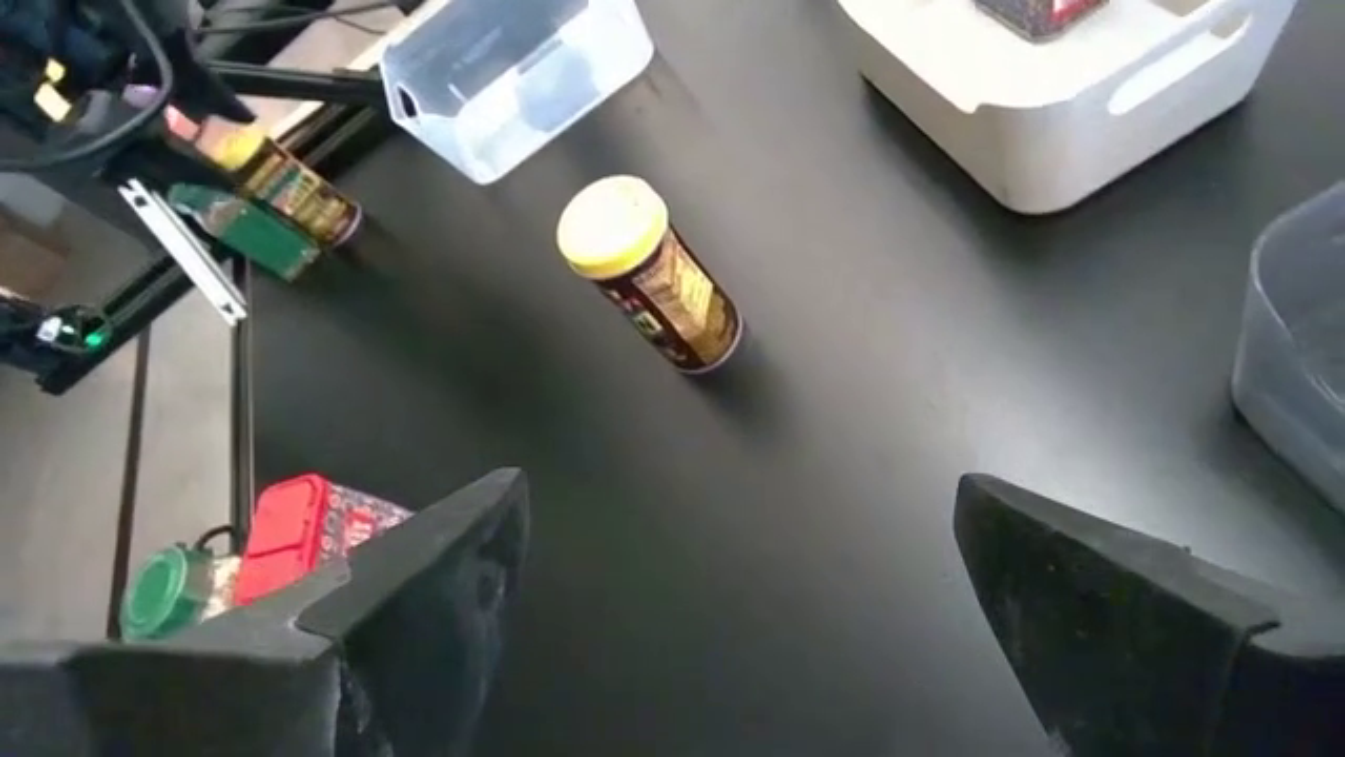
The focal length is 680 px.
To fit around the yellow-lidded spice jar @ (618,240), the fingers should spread 4 centimetres.
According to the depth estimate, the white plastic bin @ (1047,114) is 27 centimetres from the camera.
